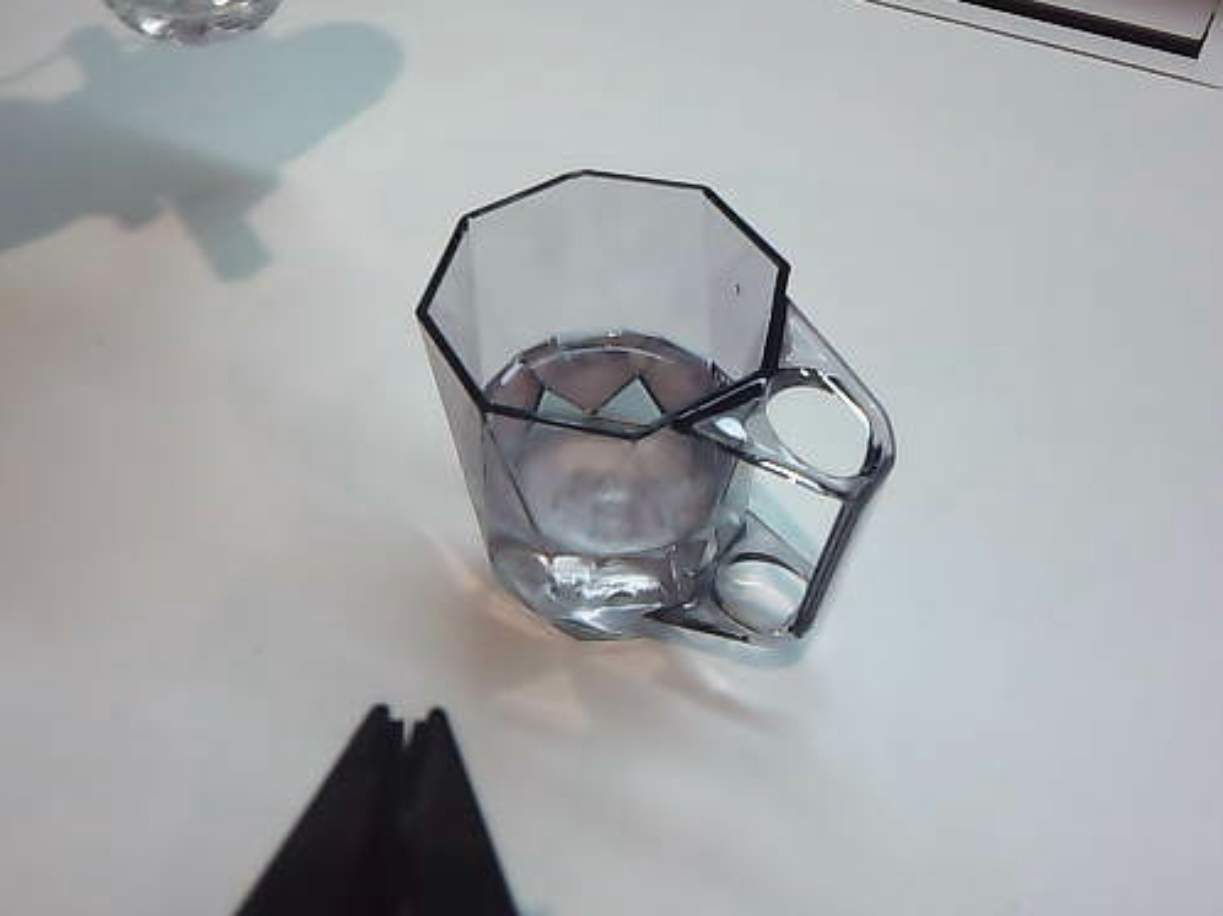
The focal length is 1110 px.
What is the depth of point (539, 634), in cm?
30.1
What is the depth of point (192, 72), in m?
0.491
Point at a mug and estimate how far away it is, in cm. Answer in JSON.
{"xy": [615, 332], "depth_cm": 29.3}
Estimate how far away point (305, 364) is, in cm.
37.2
